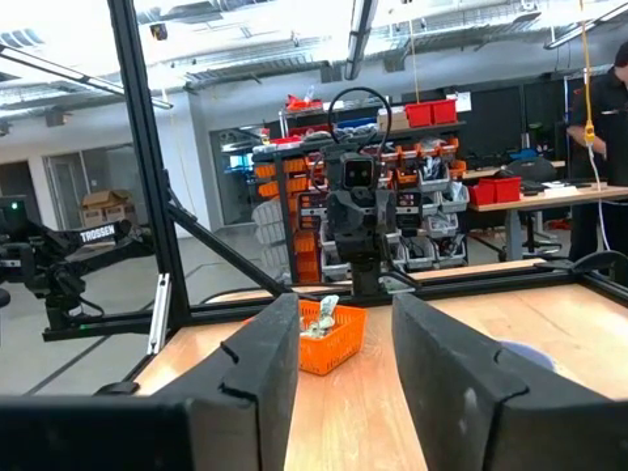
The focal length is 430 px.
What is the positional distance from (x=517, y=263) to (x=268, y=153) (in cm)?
194.8

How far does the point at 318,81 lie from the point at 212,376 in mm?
5424

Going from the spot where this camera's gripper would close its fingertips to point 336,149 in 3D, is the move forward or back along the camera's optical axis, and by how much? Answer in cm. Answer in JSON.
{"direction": "forward", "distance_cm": 58.1}

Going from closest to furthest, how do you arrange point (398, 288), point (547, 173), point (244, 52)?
point (398, 288)
point (547, 173)
point (244, 52)

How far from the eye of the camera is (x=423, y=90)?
4912 mm

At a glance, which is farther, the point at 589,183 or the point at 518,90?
the point at 518,90

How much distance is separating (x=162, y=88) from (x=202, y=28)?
3.542 feet

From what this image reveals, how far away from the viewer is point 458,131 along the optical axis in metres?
2.29

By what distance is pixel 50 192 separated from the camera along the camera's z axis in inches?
198.72

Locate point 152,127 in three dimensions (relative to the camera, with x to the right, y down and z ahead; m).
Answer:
(-0.283, -0.188, 0.733)

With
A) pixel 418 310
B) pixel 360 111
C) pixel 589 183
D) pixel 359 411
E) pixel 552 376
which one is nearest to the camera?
pixel 552 376

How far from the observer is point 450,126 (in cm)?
221.9

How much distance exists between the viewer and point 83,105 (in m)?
5.01

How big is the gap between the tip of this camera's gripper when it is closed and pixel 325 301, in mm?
537

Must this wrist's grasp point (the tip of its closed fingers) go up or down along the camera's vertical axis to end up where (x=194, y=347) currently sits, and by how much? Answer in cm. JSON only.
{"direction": "down", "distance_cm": 16.3}

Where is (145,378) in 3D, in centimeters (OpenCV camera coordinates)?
(-23.9, 20.4, 59.3)

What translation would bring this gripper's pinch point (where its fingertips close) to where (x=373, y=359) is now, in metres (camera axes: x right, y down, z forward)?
(0.072, 0.147, 0.462)

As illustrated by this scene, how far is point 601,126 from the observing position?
2.28m

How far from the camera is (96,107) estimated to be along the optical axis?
5052mm

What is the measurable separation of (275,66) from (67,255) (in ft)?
15.22

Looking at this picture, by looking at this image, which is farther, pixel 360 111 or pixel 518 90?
pixel 518 90

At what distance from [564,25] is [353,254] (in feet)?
17.16

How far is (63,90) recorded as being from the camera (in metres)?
4.77

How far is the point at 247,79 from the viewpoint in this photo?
509.6 cm

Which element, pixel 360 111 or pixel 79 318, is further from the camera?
pixel 360 111

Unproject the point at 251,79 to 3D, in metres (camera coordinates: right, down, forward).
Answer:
(-0.753, -1.884, 5.101)

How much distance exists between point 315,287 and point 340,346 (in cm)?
37.3
